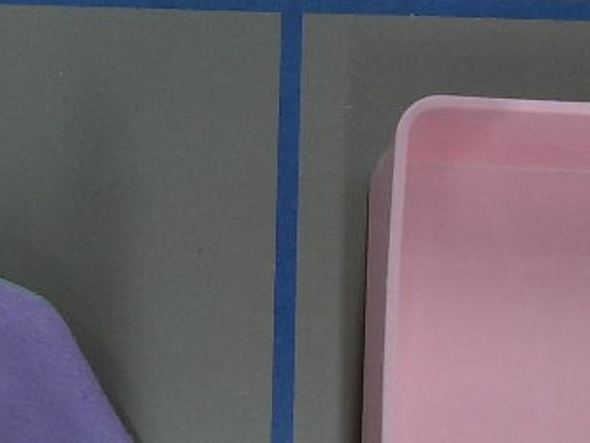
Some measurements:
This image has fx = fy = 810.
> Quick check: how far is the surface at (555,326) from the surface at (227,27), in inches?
8.0
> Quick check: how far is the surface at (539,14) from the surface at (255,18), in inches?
5.2
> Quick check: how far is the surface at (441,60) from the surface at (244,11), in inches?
3.7
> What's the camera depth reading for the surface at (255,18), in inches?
14.8
